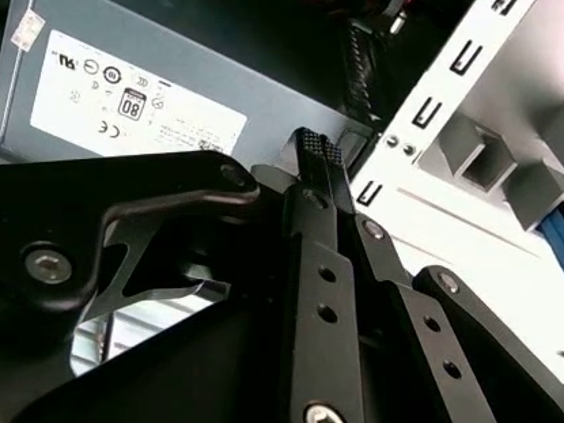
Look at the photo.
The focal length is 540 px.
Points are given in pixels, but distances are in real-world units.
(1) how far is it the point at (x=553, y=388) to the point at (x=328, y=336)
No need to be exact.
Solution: 5 cm
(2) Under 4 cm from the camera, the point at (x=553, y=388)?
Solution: no
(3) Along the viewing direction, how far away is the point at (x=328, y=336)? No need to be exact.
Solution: 8 cm
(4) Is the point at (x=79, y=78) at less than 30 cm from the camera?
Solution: yes
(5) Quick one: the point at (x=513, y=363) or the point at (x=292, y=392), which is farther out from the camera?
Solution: the point at (x=513, y=363)
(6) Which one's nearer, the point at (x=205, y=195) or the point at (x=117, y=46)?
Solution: the point at (x=205, y=195)
